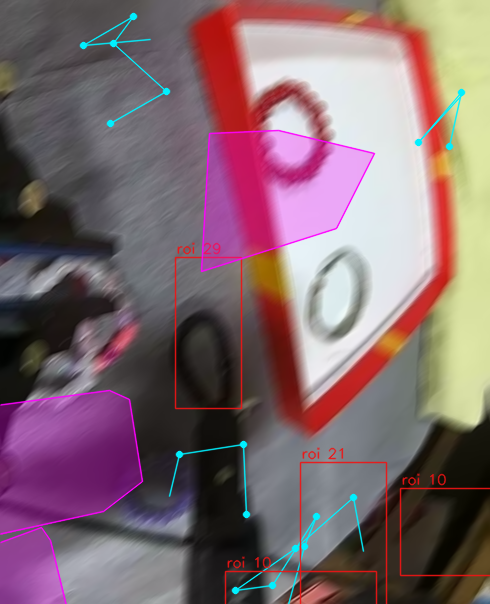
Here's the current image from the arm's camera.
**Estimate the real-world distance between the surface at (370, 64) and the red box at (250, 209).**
192 millimetres.

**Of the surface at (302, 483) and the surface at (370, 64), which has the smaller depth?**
The surface at (370, 64).

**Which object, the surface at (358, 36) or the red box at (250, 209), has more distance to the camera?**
The surface at (358, 36).

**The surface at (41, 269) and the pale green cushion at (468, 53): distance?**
402 millimetres.

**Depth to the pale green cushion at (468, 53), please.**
266 millimetres.

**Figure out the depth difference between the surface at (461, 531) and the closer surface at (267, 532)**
365 millimetres.

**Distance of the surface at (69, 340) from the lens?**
90 millimetres.

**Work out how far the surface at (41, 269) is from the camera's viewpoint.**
139 millimetres.

